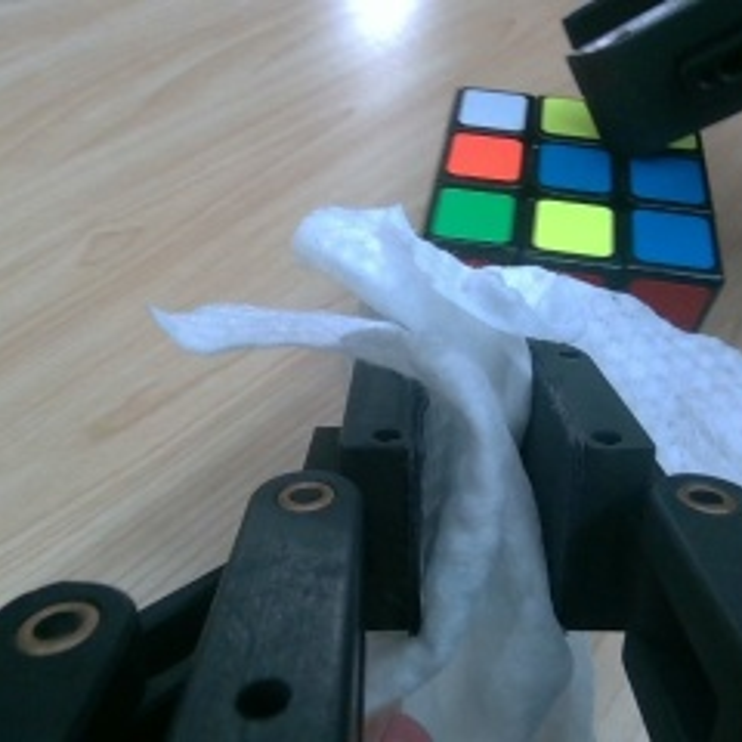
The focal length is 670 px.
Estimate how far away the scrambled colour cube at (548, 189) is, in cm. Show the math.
Real size ≈ 5.5 cm
Edges: (440, 159), (714, 236)
Size in the image = sqrt((714 - 440)^2 + (236 - 159)^2) = 285 px
Depth = focal length * real size / size in the image = 670 * 5.5 / 285 = 12.9 cm
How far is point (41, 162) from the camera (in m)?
0.228
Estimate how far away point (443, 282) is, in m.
0.092
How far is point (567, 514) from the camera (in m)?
0.074
